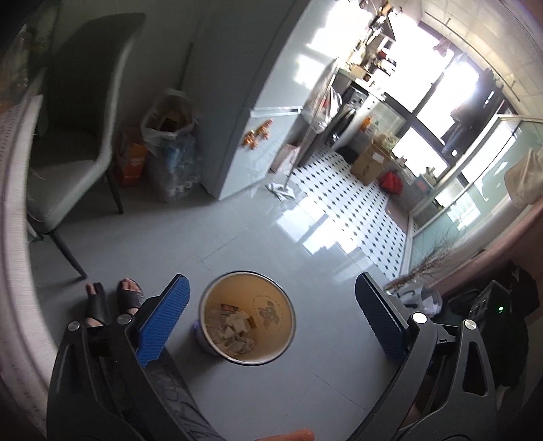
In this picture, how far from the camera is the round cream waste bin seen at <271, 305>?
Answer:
The estimated depth of the round cream waste bin seen at <271, 305> from the camera is 0.567 metres.
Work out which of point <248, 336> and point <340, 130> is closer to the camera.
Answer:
Measured from the camera, the closer of point <248, 336> and point <340, 130> is point <248, 336>.
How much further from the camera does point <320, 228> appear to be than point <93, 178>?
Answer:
With point <93, 178> set to zero depth, point <320, 228> sits at 0.935 metres.
